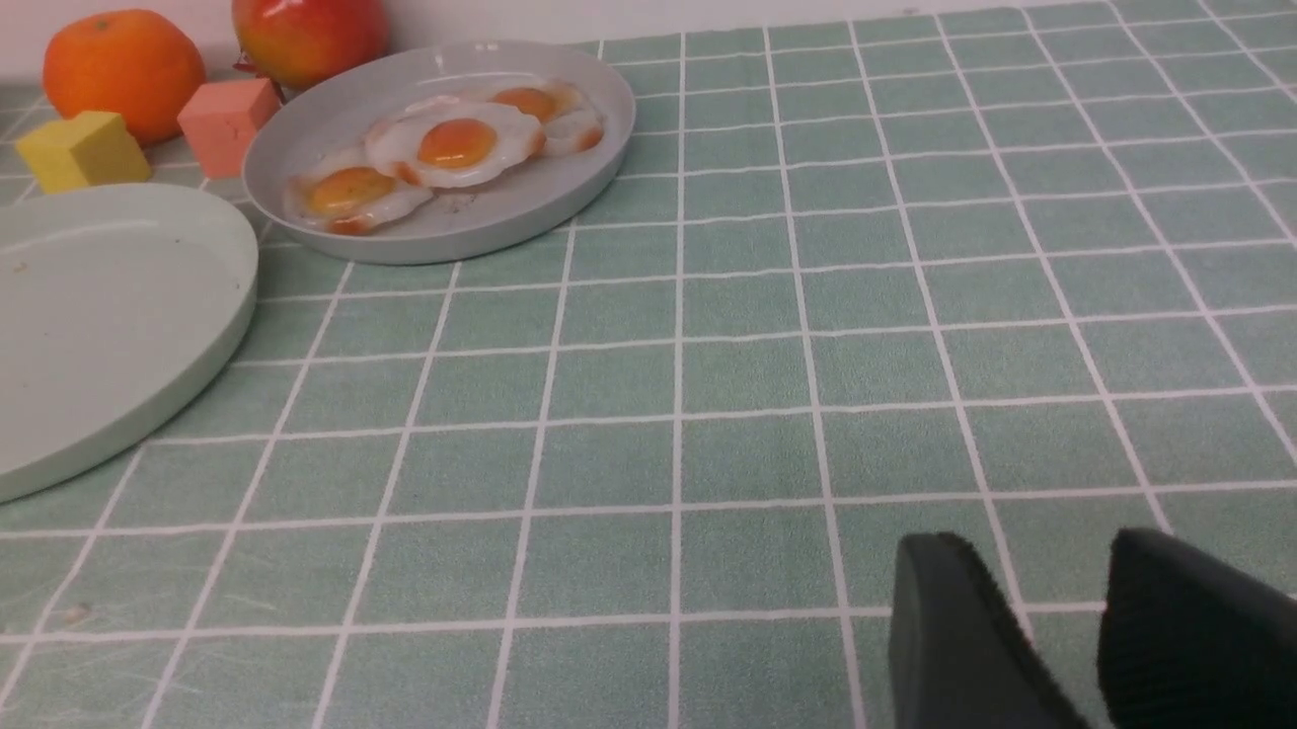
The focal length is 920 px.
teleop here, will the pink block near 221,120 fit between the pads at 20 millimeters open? No.
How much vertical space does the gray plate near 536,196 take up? It stands 18 millimeters high.
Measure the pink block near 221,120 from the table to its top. Its top is 35 millimeters up.
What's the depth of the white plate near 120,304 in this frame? Around 388 millimeters.
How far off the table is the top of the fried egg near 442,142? Its top is 22 millimeters up.
